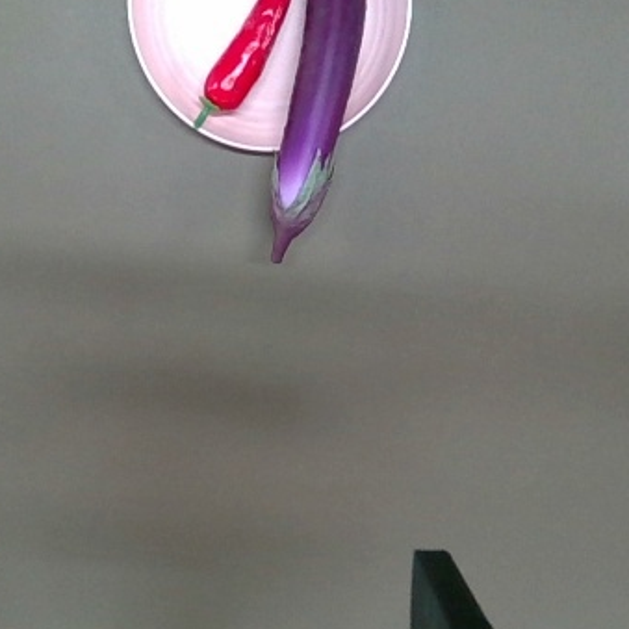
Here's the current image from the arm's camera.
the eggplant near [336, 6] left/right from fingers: Right by 7 cm
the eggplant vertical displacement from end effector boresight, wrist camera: Up by 22 cm
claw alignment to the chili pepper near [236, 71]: Right by 0 cm and up by 18 cm
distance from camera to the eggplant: 47 cm
